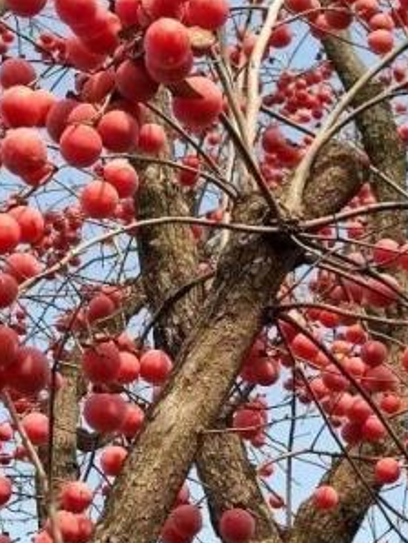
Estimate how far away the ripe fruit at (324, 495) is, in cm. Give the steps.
Edge pixels: (312, 497), (339, 497)
True size ~ 9.4 cm
Size in the image = 339 - 312 = 27 px
Focal length ~ 1080 px
Distance = focal length * true size / size in the image = 1080 * 9.4 / 27 = 376.0 cm
